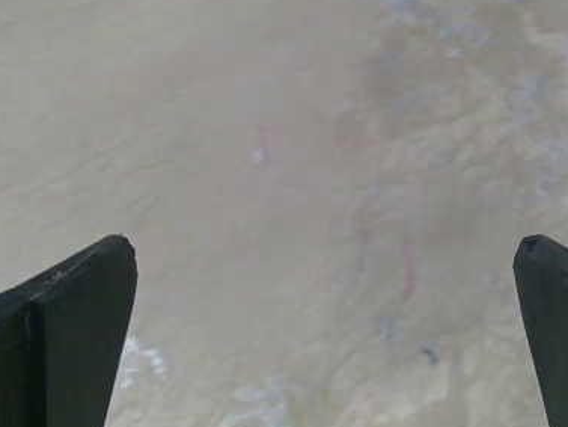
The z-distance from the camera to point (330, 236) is 25.0 cm.
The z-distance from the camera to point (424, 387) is 23.1 cm.
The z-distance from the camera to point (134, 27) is 28.6 cm.
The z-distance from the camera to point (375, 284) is 24.2 cm.
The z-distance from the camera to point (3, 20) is 29.9 cm.
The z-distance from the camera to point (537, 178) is 24.0 cm.
